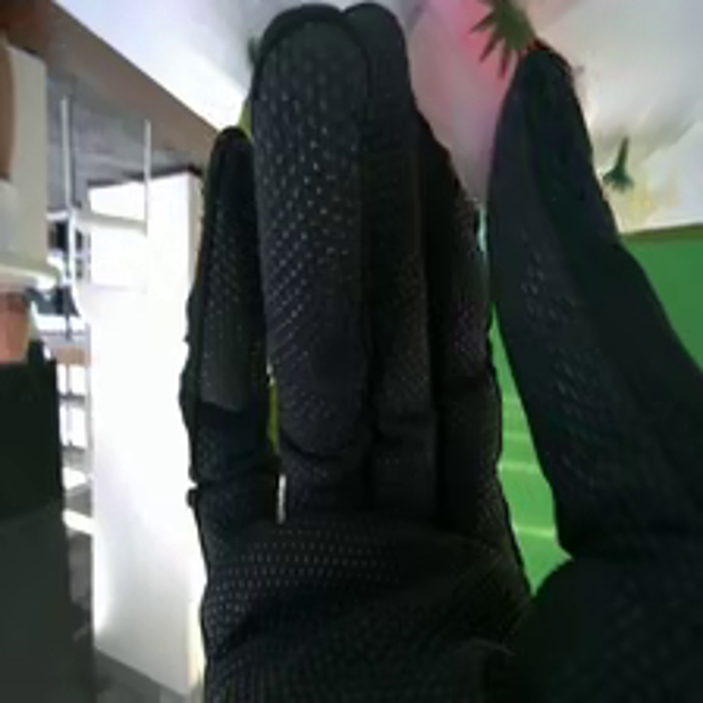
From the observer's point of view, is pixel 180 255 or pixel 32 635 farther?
pixel 180 255

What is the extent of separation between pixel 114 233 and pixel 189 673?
6.397 ft

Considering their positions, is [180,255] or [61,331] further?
[61,331]

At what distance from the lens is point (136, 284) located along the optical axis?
7.887ft

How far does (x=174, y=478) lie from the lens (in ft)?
9.219

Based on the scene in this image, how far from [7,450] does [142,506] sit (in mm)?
2648

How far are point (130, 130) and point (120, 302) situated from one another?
2.062ft

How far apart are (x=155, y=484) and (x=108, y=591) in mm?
727

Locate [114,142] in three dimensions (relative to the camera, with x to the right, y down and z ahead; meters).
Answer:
(-1.600, -0.773, 2.338)

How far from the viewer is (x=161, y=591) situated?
9.323 ft

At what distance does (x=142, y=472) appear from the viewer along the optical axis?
2877 millimetres

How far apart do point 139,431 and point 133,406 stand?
0.130 metres

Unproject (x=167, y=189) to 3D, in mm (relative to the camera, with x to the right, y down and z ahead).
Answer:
(-1492, -716, 2812)

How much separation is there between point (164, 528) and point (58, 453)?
2493mm

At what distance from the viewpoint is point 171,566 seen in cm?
281.9

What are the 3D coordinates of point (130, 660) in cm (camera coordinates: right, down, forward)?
(-186.5, 145.4, 291.4)

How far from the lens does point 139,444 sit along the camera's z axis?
9.453 ft

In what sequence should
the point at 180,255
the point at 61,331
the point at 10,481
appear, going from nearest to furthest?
1. the point at 10,481
2. the point at 180,255
3. the point at 61,331

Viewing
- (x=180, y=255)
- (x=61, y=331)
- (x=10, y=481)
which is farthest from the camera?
(x=61, y=331)

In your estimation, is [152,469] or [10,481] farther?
[152,469]

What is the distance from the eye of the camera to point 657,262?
76.2cm

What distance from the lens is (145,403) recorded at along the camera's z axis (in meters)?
2.864

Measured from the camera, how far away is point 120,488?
9.615 ft
